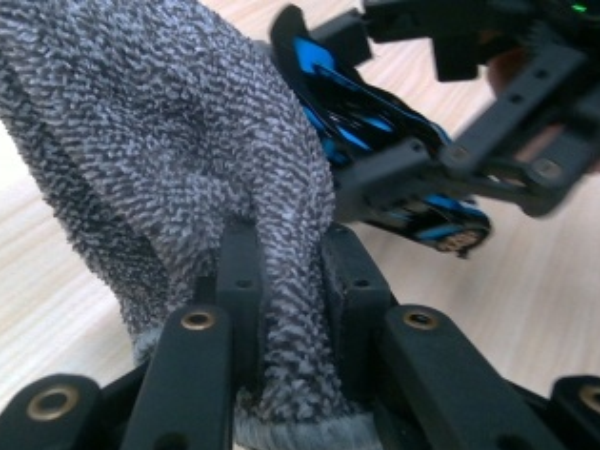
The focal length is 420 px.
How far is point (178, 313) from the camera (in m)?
0.07
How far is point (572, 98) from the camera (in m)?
0.12
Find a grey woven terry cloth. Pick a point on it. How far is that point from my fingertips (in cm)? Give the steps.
Where the fingertips would meet: at (281, 256), depth ≈ 11.4 cm
Grey woven terry cloth: at (149, 109), depth ≈ 10.6 cm
Forward = object depth − fingertip depth = 10.6 − 11.4 = -0.8 cm
Right of the fingertips ≈ -3.4 cm
Down from the fingertips ≈ -3.8 cm
Total distance = √(forward² + right² + down²) = √((-0.8)² + (-3.4)² + (-3.8)²) = 5.2 cm
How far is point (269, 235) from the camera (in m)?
0.10
